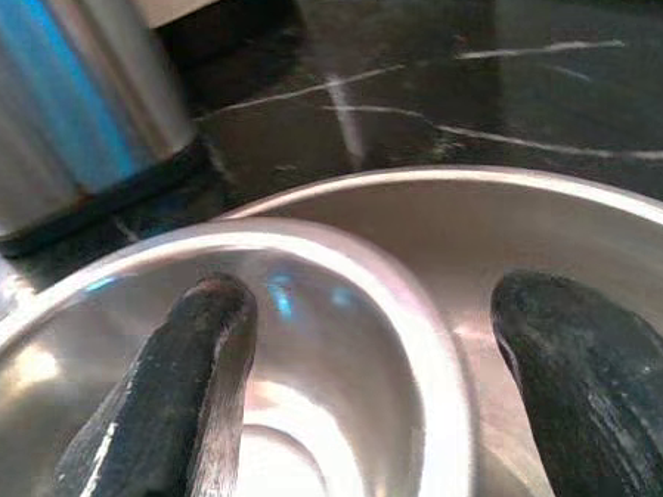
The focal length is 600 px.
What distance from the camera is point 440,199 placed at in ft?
0.500

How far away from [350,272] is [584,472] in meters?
0.059

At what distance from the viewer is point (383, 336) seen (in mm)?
112

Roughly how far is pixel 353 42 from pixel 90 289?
0.748 feet

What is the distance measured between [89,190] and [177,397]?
0.208 m

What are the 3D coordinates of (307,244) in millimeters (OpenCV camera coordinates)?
(-5, -1, 129)

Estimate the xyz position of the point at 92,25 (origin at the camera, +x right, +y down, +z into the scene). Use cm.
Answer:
(-9.1, -8.5, 22.3)

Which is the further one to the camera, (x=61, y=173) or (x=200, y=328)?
(x=61, y=173)

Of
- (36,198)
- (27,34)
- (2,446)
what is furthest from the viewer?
(36,198)

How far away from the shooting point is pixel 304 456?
0.136m

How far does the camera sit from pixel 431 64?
0.903 feet

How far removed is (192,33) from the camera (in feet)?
1.149

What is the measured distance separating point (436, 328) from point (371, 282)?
1.6 centimetres

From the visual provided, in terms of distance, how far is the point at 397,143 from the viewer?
9.21 inches

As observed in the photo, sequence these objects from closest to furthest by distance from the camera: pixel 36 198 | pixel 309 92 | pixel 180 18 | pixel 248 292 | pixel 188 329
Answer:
pixel 188 329, pixel 248 292, pixel 36 198, pixel 309 92, pixel 180 18

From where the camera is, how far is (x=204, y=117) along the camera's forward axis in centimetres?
30.2

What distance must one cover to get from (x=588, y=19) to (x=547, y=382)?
235mm

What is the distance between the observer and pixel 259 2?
1.212 ft

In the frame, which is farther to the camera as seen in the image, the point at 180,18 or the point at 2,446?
the point at 180,18

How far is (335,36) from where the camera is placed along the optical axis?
1.097 feet

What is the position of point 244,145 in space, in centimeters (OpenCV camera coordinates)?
(-4.0, -4.7, 26.9)

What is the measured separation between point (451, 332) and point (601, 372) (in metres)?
0.041

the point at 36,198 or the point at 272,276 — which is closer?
the point at 272,276
